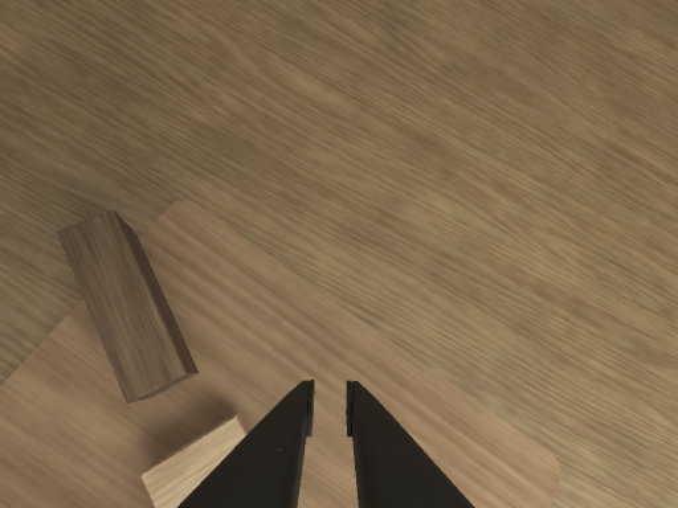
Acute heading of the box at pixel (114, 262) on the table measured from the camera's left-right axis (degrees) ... 61 deg
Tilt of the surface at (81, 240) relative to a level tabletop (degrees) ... 0 deg
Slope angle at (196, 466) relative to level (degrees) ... 0 deg
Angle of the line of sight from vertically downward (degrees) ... 19 deg
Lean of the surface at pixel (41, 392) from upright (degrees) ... 90 deg
